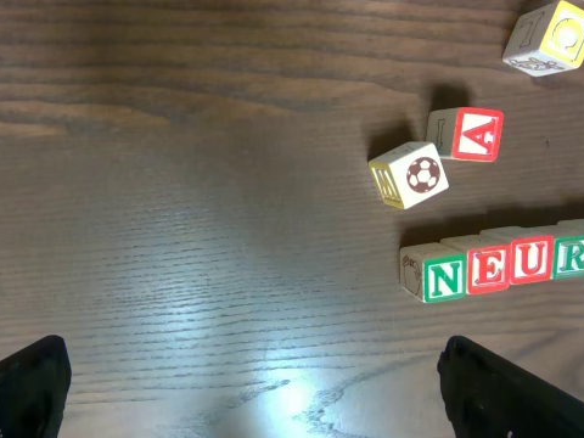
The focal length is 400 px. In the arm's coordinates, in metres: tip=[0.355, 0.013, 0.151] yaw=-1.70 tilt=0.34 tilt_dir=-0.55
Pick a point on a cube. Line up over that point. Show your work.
Cube: at (552, 35)
Spot straight below the gripper: (213, 236)
Error right in the image ≈ 0.195 m
Error up in the image ≈ 0.121 m
Image right, in the arm's axes = (cos(yaw), sin(yaw)) = (cos(-1.70), sin(-1.70)) = (-0.129, -0.992)
Image up, in the arm's axes = (-sin(yaw), cos(yaw)) = (0.992, -0.129)
Move = error right * image right + error up * image up = 0.195 * (-0.129, -0.992) + 0.121 * (0.992, -0.129) = (0.095, -0.209) m
Target = tip + move = (0.355, 0.013) + (0.095, -0.209) = (0.450, -0.196) m
Distance to move = sqrt(0.095^2 + (-0.209)^2) = 0.230 m
Lined up before the move (within 0.02 m)? 0.230 >= 0.02, so no
